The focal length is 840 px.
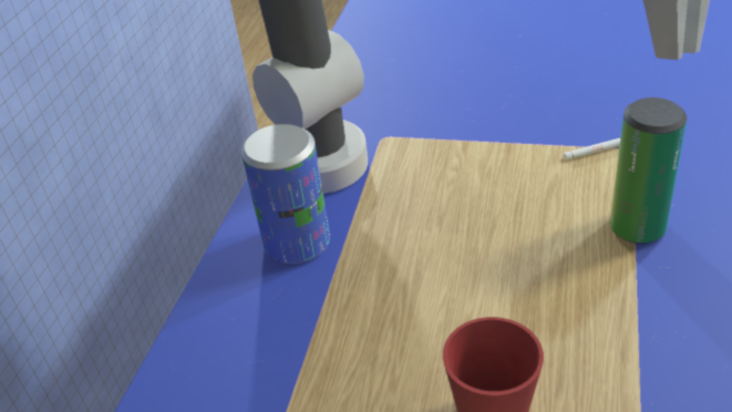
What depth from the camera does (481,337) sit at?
2.089ft

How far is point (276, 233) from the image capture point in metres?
0.783

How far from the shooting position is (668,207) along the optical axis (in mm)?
761

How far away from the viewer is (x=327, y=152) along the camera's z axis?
2.878ft

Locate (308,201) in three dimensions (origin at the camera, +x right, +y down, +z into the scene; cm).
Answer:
(-5.2, -0.4, 76.7)

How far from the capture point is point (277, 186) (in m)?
0.745

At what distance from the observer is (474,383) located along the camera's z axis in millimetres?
658

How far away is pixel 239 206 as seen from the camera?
0.886m

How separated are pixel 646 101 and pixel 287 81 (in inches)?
12.95

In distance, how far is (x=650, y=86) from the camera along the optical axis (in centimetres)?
98.5

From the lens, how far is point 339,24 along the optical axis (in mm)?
1174

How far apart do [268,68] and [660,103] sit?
36.4 cm

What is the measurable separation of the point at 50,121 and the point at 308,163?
1.500 ft

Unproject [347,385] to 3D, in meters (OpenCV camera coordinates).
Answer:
(-0.015, 0.148, 0.691)

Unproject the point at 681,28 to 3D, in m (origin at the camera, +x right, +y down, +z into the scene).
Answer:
(0.190, -0.107, 0.503)
